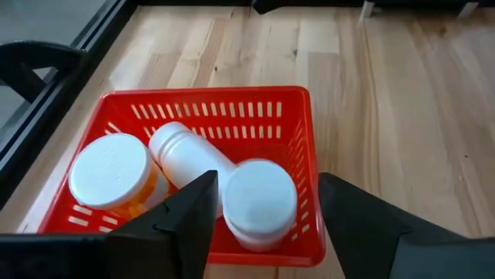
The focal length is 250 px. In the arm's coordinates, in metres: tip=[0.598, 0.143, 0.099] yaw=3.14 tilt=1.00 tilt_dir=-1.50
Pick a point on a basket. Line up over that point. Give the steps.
Basket: pixel (251, 119)
Where the gripper would land: (273, 194)
Offset right in the image ≈ -0.013 m
Offset up in the image ≈ 0.080 m
Image right, in the arm's axes = (cos(yaw), sin(yaw)) = (cos(3.14), sin(3.14)) = (-1.000, 0.002)
Image up, in the arm's axes = (-sin(yaw), cos(yaw)) = (-0.002, -1.000)
Move = offset right * image right + offset up * image up = -0.013 * (-1.000, 0.002) + 0.080 * (-0.002, -1.000) = (0.013, -0.080) m
Target = tip + move = (0.598, 0.143) + (0.013, -0.080) = (0.611, 0.063) m
Length of the move = sqrt(0.013^2 + (-0.080)^2) = 0.081 m
Already lined up (within 0.02 m)? 0.081 >= 0.02, so no
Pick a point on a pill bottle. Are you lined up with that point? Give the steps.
Pill bottle: pixel (117, 181)
Where the gripper would land: (273, 194)
Offset right in the image ≈ -0.081 m
Offset up in the image ≈ 0.012 m
Image right, in the arm's axes = (cos(yaw), sin(yaw)) = (cos(3.14), sin(3.14)) = (-1.000, 0.002)
Image up, in the arm's axes = (-sin(yaw), cos(yaw)) = (-0.002, -1.000)
Move = offset right * image right + offset up * image up = -0.081 * (-1.000, 0.002) + 0.012 * (-0.002, -1.000) = (0.081, -0.012) m
Target = tip + move = (0.598, 0.143) + (0.081, -0.012) = (0.679, 0.131) m
Length of the move = sqrt(0.081^2 + (-0.012)^2) = 0.082 m
Lined up (within 0.02 m)? 0.082 >= 0.02, so no
